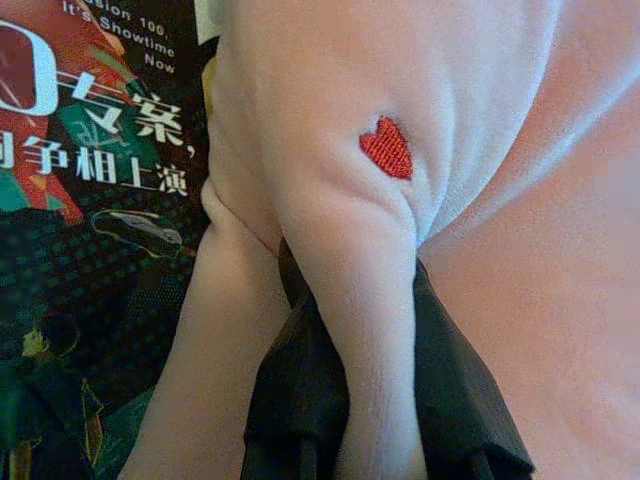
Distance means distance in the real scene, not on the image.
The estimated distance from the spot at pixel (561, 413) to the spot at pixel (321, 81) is 9 centimetres.
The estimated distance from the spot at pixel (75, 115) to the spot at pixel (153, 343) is 5 centimetres.
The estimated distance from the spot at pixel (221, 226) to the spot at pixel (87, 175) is 3 centimetres.
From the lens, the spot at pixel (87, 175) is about 9 centimetres away.
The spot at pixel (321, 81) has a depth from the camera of 6 centimetres.
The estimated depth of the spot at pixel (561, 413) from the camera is 9 centimetres.
